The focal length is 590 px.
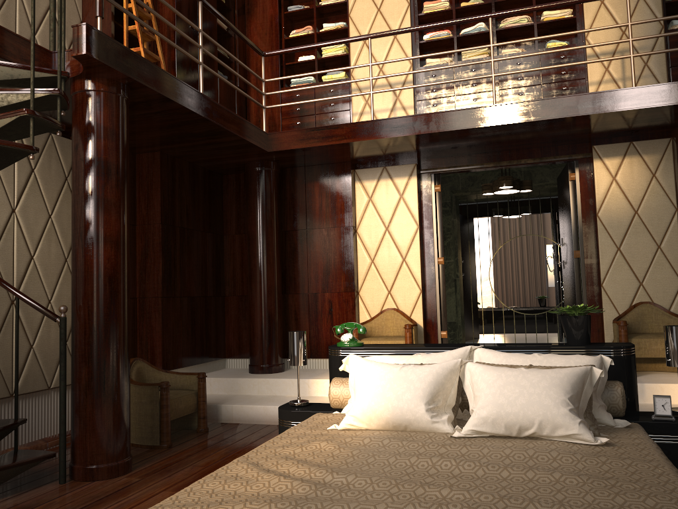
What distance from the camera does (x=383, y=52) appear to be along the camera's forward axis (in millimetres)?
5566

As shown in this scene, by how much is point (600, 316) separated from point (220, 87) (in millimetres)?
3988

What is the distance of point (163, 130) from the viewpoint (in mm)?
4327

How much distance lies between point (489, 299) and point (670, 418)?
4508mm

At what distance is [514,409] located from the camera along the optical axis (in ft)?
7.17

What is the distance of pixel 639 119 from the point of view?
444cm

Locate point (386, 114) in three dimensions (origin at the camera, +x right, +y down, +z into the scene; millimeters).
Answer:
(445, -1310, 5517)

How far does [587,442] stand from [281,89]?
475 centimetres

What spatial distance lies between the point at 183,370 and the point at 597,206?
3790mm

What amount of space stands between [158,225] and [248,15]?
2.61 metres

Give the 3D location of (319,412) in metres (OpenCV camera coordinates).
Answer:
(-0.10, 0.79, 2.95)

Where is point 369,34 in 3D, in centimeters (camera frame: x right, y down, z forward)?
(25, -182, 486)

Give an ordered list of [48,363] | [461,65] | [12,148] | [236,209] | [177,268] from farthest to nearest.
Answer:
[236,209]
[177,268]
[461,65]
[48,363]
[12,148]

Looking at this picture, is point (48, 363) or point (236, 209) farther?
point (236, 209)

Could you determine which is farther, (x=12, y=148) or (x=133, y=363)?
(x=133, y=363)

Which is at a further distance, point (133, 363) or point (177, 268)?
point (177, 268)

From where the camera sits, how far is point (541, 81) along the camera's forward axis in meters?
5.16

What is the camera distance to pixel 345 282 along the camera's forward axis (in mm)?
5443

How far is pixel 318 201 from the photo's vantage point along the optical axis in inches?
220

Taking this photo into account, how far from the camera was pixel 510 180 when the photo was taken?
5.73 meters

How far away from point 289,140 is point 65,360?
2622mm

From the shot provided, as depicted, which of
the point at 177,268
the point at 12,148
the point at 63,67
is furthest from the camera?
the point at 177,268

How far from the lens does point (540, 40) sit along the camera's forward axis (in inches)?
216
